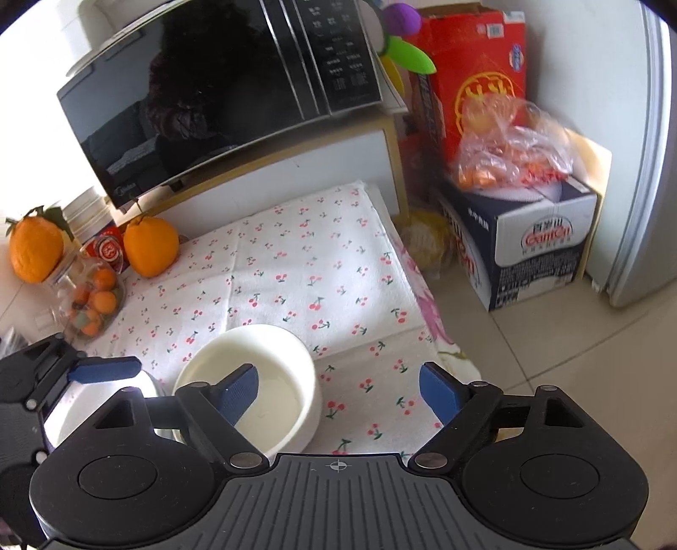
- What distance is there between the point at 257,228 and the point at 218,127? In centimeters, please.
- approx 16 cm
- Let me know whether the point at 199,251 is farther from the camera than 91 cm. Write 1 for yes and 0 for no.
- 0
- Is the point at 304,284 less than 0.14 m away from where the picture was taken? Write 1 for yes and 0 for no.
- 0
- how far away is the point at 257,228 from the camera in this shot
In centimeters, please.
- Looks like 45 cm.
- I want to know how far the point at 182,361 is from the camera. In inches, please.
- Around 12 in.
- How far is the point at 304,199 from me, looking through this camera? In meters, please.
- The point at 304,199 sits about 0.47 m away.
